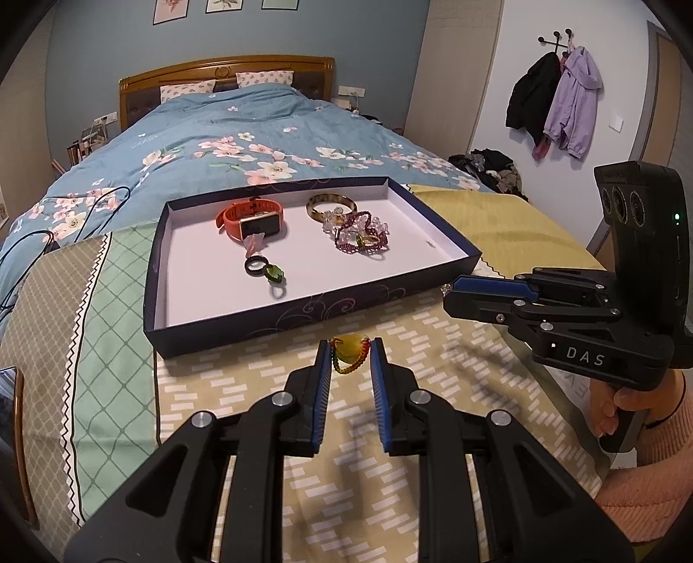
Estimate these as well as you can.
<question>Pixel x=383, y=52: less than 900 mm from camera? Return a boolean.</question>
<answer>False</answer>
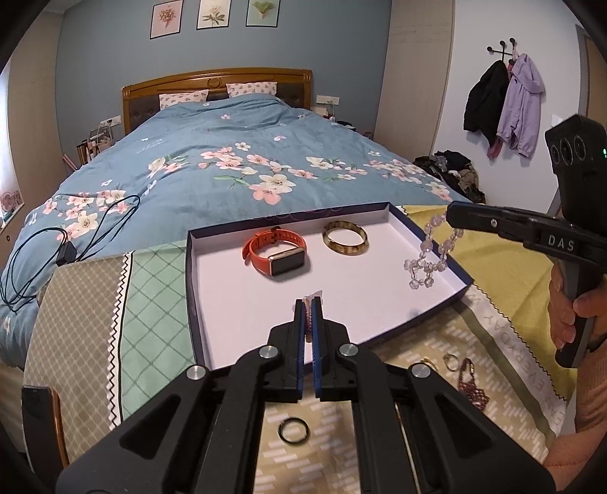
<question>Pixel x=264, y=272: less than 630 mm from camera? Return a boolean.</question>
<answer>True</answer>
